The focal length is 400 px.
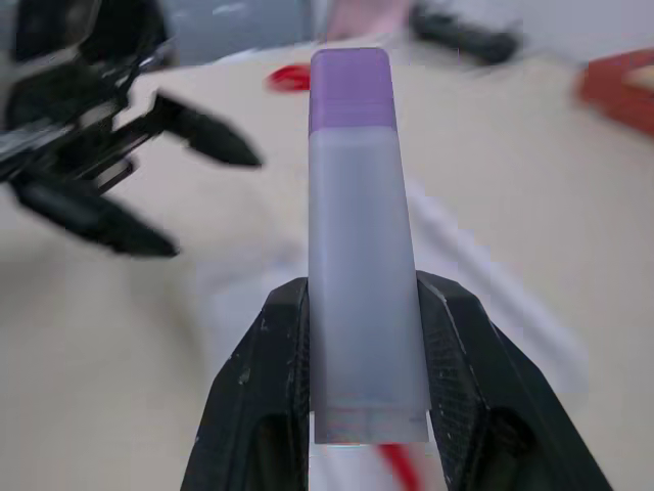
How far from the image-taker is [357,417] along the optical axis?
7.9cm

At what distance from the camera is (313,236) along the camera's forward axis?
0.099 metres

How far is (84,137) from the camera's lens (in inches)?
7.18

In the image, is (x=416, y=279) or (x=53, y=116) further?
(x=53, y=116)

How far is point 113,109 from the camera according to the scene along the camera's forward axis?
188 mm

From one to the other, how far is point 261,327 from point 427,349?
0.034 m

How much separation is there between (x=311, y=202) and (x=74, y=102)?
0.133 m

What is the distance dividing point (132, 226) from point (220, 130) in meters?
0.081

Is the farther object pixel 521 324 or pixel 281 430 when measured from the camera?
pixel 521 324

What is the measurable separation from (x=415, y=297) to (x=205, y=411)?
0.159ft

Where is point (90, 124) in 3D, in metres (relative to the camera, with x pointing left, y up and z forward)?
(0.105, 0.055, 0.181)

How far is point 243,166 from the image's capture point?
0.751 feet

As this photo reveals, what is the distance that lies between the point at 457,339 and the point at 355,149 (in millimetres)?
58

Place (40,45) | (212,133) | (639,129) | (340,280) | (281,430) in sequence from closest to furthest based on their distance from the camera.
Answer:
1. (281,430)
2. (340,280)
3. (40,45)
4. (212,133)
5. (639,129)

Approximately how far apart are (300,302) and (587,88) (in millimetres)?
562

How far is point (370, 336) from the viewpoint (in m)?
0.084

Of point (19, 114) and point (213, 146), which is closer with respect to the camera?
point (19, 114)

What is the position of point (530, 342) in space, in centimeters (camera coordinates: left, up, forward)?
(-13.0, -6.0, 24.8)

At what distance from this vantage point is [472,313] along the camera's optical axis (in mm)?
72

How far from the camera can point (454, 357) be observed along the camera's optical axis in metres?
0.067

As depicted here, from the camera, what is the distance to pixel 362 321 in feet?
0.280

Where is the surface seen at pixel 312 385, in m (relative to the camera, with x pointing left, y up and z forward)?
(0.002, -0.028, 0.081)

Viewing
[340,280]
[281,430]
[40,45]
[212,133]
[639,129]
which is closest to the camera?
[281,430]
